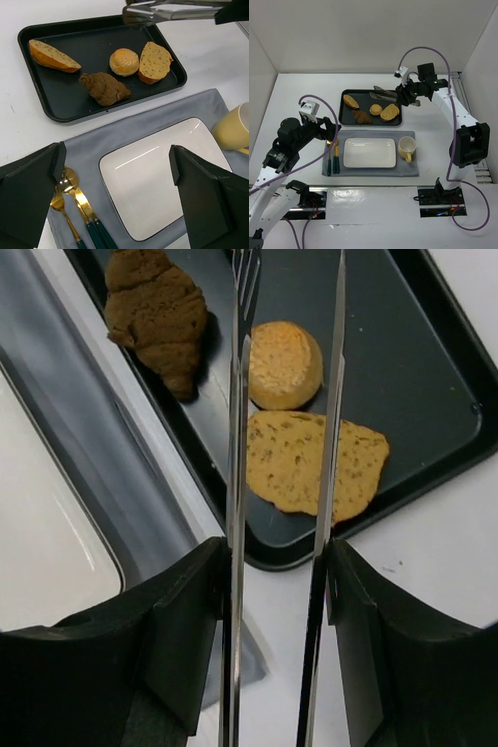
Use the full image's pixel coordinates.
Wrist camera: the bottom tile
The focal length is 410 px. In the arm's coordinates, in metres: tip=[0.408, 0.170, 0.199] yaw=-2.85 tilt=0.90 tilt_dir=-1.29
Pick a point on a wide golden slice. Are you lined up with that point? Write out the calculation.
Wide golden slice: at (356, 461)
Where the gripper would land if lowered straight down: (285, 524)
Gap right in the image ≈ 0.053 m
Gap up in the image ≈ 0.049 m
Image right, in the arm's axes = (cos(yaw), sin(yaw)) = (cos(-2.85), sin(-2.85)) = (-0.958, -0.287)
Image up, in the arm's axes = (-sin(yaw), cos(yaw)) = (0.287, -0.958)
Move = gap right * image right + gap up * image up = 0.053 * (-0.958, -0.287) + 0.049 * (0.287, -0.958) = (-0.037, -0.062) m
Target = tip + move = (0.408, 0.170) + (-0.037, -0.062) = (0.371, 0.108) m
Distance to move = sqrt((-0.037)^2 + (-0.062)^2) = 0.072 m
Lined up (within 0.02 m)? 0.072 >= 0.02, so no
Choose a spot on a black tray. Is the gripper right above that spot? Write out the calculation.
Black tray: at (408, 342)
Where the gripper would land if lowered straight down: (285, 524)
Gap right in the image ≈ 0.100 m
Gap up in the image ≈ 0.149 m
Image right, in the arm's axes = (cos(yaw), sin(yaw)) = (cos(-2.85), sin(-2.85)) = (-0.958, -0.287)
Image up, in the arm's axes = (-sin(yaw), cos(yaw)) = (0.287, -0.958)
Move = gap right * image right + gap up * image up = 0.100 * (-0.958, -0.287) + 0.149 * (0.287, -0.958) = (-0.053, -0.171) m
Target = tip + move = (0.408, 0.170) + (-0.053, -0.171) = (0.355, -0.001) m
Distance to move = sqrt((-0.053)^2 + (-0.171)^2) = 0.179 m
Lined up (within 0.02 m)? 0.179 >= 0.02, so no
